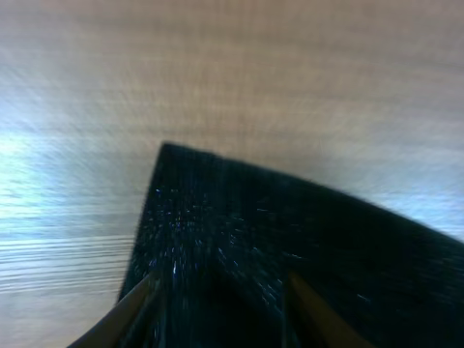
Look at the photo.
measured fingertip distance to the black cloth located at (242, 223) (cm): 12.9
